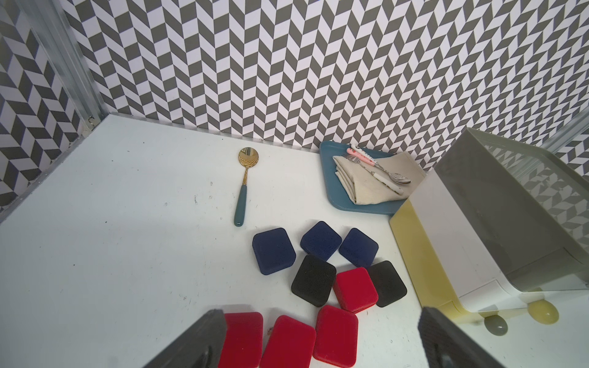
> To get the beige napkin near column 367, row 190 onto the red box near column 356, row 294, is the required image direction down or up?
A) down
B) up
A
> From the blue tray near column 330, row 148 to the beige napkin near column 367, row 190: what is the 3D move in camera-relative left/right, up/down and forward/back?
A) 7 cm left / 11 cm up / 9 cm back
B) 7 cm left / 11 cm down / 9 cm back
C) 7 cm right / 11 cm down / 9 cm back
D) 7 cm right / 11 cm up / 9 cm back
C
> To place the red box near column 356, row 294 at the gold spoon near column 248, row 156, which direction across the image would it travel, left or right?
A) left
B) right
A
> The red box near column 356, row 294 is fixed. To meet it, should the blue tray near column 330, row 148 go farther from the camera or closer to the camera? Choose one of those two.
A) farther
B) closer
B
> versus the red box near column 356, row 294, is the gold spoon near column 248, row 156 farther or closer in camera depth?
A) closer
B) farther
B
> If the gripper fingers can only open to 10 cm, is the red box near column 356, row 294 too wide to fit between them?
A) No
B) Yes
A
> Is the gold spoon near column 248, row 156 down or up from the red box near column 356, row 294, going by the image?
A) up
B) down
A
